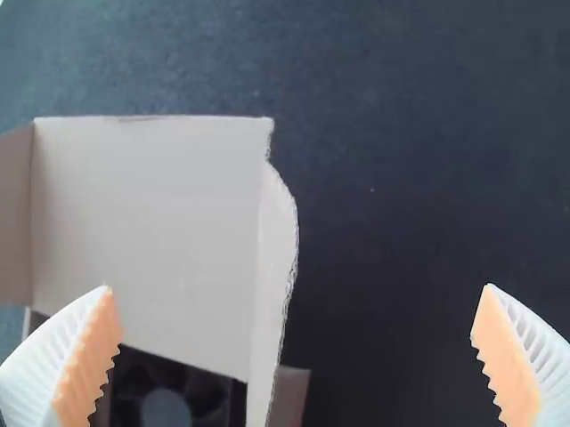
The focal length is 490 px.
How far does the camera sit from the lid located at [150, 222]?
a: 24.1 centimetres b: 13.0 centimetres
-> a
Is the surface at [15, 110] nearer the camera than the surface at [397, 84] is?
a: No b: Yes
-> a
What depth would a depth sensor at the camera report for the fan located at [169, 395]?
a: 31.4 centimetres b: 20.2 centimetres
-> a
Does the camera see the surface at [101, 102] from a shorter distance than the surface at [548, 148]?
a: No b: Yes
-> a
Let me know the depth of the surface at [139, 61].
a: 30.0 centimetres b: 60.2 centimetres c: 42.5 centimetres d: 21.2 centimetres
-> c
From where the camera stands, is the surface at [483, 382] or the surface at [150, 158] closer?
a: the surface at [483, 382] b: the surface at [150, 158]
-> b
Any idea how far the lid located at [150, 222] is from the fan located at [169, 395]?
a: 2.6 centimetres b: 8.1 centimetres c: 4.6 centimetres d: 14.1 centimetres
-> d
